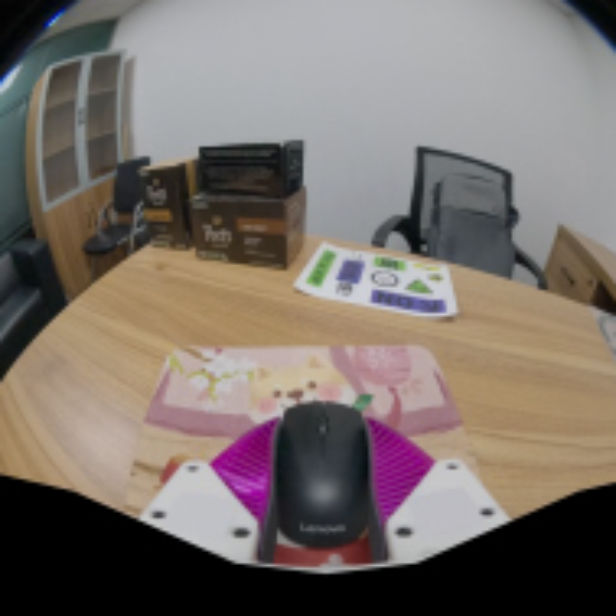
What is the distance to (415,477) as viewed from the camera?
87mm

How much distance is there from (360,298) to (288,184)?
0.168m

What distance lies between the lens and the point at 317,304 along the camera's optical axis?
0.326 meters

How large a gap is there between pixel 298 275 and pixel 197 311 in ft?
0.456

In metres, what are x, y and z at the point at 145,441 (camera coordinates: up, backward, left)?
(-0.104, -0.180, 0.132)

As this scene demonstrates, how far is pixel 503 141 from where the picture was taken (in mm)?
990

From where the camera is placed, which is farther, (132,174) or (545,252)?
(132,174)

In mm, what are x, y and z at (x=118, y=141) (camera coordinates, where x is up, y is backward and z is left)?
(1227, -1447, 1422)

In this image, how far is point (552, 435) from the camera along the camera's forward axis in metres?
0.169

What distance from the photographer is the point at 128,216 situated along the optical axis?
5.636 feet

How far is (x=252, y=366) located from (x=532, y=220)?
1660 mm

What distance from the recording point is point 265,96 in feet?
4.080

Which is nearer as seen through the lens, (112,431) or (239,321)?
(112,431)

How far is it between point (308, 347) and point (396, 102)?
4.611 ft

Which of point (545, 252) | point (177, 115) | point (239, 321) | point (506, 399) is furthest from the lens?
point (177, 115)

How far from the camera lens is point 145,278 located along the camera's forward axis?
1.224 feet

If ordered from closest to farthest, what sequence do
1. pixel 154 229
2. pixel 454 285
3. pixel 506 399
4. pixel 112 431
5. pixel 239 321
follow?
pixel 112 431 < pixel 506 399 < pixel 239 321 < pixel 454 285 < pixel 154 229

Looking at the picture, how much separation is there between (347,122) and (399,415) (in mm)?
1469

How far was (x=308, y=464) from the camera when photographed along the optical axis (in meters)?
0.108

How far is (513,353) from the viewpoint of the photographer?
0.258 meters

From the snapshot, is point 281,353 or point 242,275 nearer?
point 281,353

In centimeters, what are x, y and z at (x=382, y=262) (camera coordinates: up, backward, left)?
(6.8, -41.0, -11.0)

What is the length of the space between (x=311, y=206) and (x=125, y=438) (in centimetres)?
157.0
